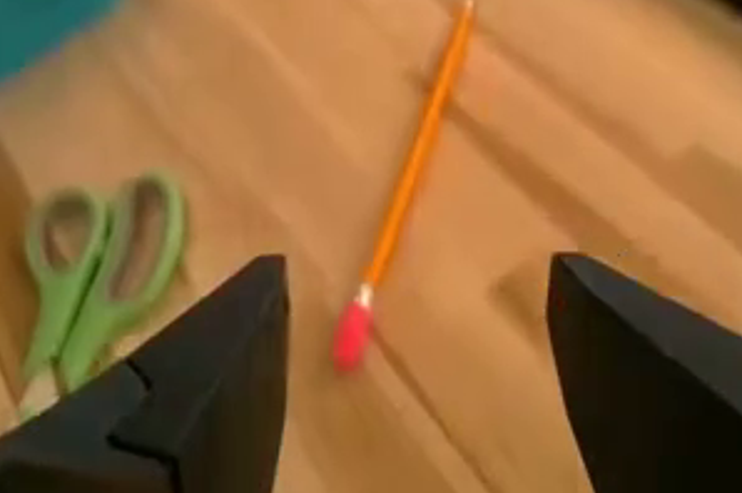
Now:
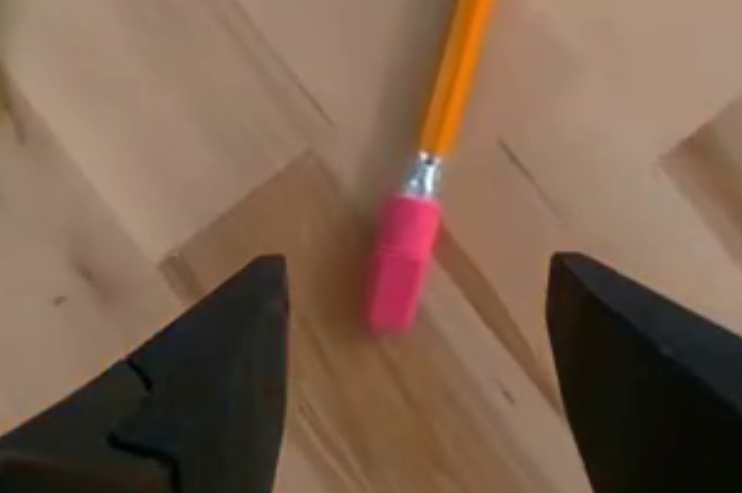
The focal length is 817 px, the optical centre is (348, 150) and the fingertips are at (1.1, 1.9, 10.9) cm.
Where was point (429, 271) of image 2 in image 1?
[366, 340]
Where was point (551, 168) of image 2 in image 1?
[430, 295]
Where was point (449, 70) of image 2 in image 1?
[379, 245]
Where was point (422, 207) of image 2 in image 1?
[361, 307]
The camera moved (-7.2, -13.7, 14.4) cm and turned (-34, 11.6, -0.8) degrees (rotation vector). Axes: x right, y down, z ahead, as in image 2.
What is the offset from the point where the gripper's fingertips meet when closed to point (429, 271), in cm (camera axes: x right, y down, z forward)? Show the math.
Match in image 1: (366, 340)
Lens distortion: small
Corrected for the turn = (366, 340) rotated by (34, -11.6, 0.8) degrees = (192, -166)
Shift in y = -166 - 271 = -437 px
Pixels from centre = -166 - 150 = -316 px
Depth = (focal length * move down - pixels from centre * move ahead) / shift = (817 * (-13.7) - (-316) * 14.4) / (-437) = (-11192.9 - (-4550.4)) / (-437) = -6642.5 / (-437) = 15.2 cm
Right of the camera = (x - centre x) * depth / focal length = (429 - 348) * 15.2 / 817 = 1.5 cm
Down from the camera = (y - centre y) * depth / focal length = (271 - 150) * 15.2 / 817 = 2.3 cm
Offset = (right, down, depth) - fingertips = (1.5, 2.3, 15.2) - (1.1, 1.9, 10.9) = (0.4, 0.4, 4.3) cm
Between the fingers? no
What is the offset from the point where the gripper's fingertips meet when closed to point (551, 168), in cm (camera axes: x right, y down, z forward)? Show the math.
Match in image 1: (430, 295)
Lens distortion: small
Corrected for the turn = (430, 295) rotated by (34, -11.6, 0.8) degrees = (260, -215)
Shift in y = -215 - 168 = -383 px
Pixels from centre = -215 - 150 = -365 px
Depth = (focal length * move down - pixels from centre * move ahead) / shift = (817 * (-13.7) - (-365) * 14.4) / (-383) = (-11192.9 - (-5256)) / (-383) = -5936.9 / (-383) = 15.5 cm
Right of the camera = (x - centre x) * depth / focal length = (551 - 348) * 15.5 / 817 = 3.9 cm
Down from the camera = (y - centre y) * depth / focal length = (168 - 150) * 15.5 / 817 = 0.3 cm
Offset = (right, down, depth) - fingertips = (3.9, 0.3, 15.5) - (1.1, 1.9, 10.9) = (2.8, -1.6, 4.6) cm
Between the fingers? no
